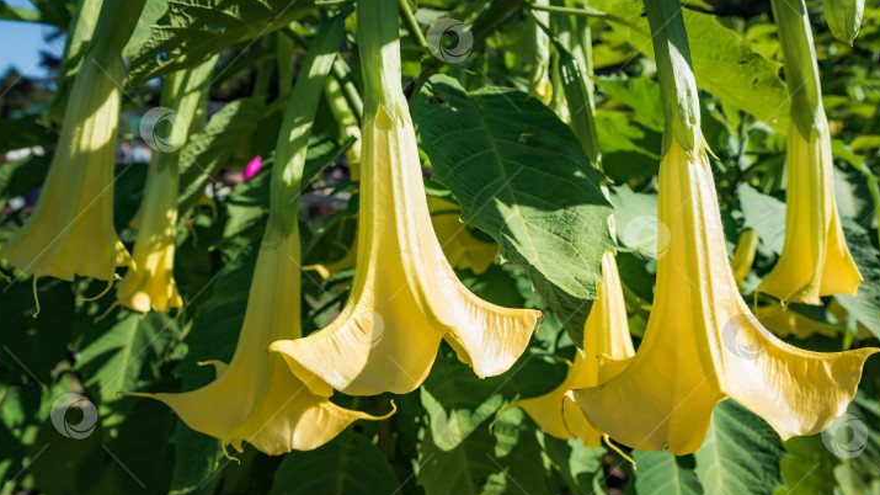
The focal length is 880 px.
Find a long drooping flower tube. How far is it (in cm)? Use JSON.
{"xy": [275, 308], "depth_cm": 48.0}
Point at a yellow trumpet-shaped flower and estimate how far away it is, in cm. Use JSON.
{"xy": [712, 340], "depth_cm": 40.6}
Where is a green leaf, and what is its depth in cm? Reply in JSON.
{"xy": [522, 187], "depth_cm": 48.9}
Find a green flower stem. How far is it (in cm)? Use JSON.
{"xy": [300, 124], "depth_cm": 50.8}
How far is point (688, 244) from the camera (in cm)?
42.1
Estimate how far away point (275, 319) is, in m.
0.48
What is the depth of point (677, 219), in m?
0.43
